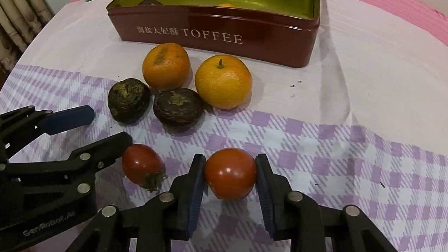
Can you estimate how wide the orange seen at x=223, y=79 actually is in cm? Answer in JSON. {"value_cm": 3.8}
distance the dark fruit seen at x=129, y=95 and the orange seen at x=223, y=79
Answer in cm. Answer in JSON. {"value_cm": 7.7}
